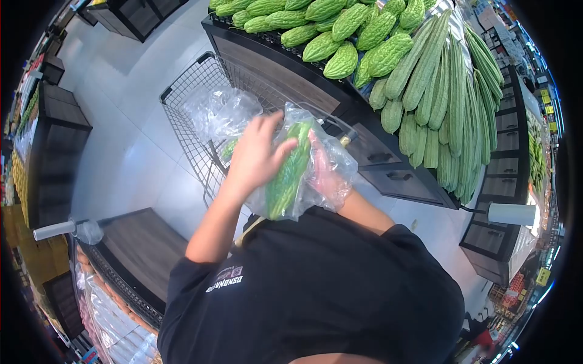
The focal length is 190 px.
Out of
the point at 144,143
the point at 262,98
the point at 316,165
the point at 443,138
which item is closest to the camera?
the point at 316,165

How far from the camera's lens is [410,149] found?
0.492 m

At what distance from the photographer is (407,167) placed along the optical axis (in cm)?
76.5

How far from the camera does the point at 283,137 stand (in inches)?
14.74

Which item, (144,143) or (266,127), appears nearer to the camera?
(266,127)

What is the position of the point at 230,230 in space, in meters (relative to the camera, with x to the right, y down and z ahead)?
(-0.099, 0.089, 0.317)

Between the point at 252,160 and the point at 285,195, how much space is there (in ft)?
0.356

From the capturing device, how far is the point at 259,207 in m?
0.383

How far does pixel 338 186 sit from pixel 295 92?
2.119ft

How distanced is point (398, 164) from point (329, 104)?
1.483 feet

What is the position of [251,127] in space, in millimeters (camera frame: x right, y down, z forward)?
(-58, -91, 307)

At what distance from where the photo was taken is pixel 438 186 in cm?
63.9

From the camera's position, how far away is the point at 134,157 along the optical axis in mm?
1349

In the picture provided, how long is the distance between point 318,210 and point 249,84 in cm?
65.5

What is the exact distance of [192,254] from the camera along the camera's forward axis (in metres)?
0.317

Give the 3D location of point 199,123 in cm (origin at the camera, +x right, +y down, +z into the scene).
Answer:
(-46.7, -31.4, 90.4)

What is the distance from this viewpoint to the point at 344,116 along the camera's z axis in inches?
30.17

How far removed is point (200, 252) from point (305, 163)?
10.59 inches

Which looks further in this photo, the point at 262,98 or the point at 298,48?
the point at 262,98

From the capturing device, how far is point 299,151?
0.354m

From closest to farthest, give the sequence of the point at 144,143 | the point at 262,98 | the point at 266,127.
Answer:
the point at 266,127 < the point at 262,98 < the point at 144,143

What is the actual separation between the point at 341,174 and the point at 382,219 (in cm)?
14.6
